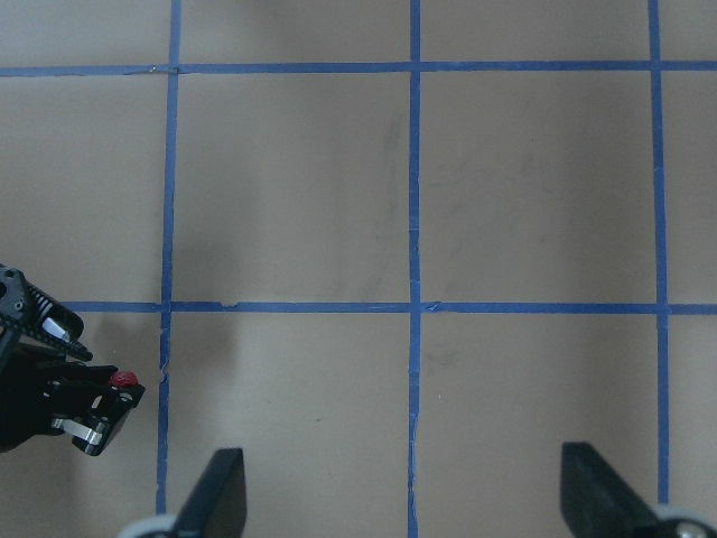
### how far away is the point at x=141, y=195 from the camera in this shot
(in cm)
approx. 51.2 cm

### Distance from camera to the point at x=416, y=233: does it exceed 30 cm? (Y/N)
Y

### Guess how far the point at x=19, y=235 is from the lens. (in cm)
approx. 51.3 cm

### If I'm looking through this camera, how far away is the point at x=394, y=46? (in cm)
approx. 51.3 cm

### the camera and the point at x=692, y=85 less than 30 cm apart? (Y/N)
N

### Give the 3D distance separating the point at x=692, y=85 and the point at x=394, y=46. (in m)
approx. 0.293 m

